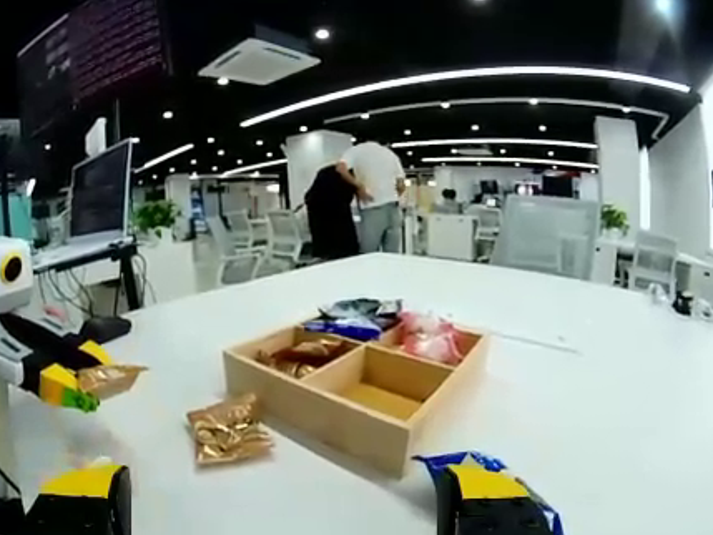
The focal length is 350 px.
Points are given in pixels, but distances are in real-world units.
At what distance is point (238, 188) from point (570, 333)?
5257mm

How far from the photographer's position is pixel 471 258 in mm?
5411

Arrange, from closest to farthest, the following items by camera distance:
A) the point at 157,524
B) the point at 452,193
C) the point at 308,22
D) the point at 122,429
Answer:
1. the point at 157,524
2. the point at 122,429
3. the point at 308,22
4. the point at 452,193

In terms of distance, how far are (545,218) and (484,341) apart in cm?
111.9

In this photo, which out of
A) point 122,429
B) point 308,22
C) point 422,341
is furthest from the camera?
point 308,22

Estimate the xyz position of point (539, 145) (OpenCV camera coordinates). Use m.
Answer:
(3.538, -2.357, 5.719)

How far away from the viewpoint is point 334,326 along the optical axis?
0.38 meters

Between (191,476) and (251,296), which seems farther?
(251,296)

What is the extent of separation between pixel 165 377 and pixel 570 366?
50.9 centimetres

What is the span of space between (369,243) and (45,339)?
283.9 cm

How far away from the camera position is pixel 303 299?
0.69 m

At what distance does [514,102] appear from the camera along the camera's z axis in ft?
15.02

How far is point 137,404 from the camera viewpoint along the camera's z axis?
0.28 meters

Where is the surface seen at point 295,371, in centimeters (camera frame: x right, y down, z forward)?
(-5.7, 9.8, 31.8)

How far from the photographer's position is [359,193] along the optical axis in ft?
9.53

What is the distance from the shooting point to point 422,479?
214mm

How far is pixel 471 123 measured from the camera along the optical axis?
5.75 metres

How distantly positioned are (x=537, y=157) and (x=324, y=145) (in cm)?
395.7

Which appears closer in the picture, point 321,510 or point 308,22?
point 321,510

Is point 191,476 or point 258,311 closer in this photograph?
point 191,476

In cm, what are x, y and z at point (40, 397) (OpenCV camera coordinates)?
(-22.9, 9.1, 16.5)

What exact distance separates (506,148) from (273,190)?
4.23 metres

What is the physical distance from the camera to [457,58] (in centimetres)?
350.9
